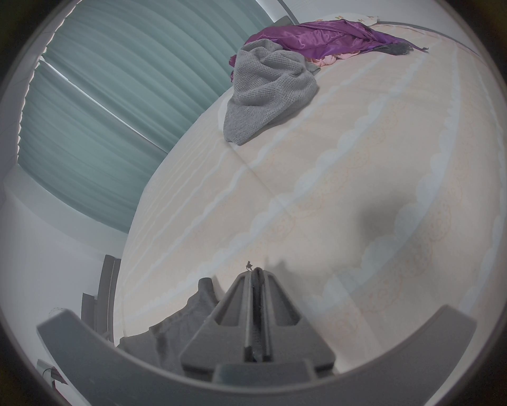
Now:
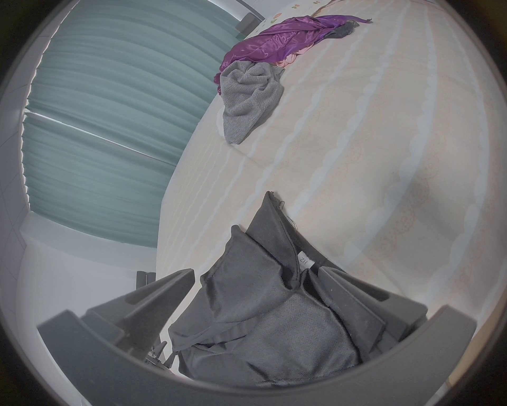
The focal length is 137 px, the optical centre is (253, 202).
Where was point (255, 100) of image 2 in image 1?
[281, 85]
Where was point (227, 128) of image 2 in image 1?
[229, 120]
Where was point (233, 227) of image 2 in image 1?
[202, 280]
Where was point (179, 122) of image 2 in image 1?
[183, 109]
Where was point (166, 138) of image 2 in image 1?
[166, 122]
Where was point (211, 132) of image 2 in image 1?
[210, 125]
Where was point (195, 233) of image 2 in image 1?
[158, 249]
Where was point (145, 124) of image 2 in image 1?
[148, 102]
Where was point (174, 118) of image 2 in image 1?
[179, 103]
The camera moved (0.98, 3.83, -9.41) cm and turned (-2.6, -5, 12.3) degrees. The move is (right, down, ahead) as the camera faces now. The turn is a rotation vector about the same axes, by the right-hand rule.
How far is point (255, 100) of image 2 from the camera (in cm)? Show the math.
Same point in image 1: (281, 85)
Lens distortion: too large to triangulate
Depth ≈ 22.3 cm
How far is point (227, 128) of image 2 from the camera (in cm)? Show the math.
Same point in image 1: (229, 120)
Lens distortion: too large to triangulate
Depth ≈ 30.8 cm
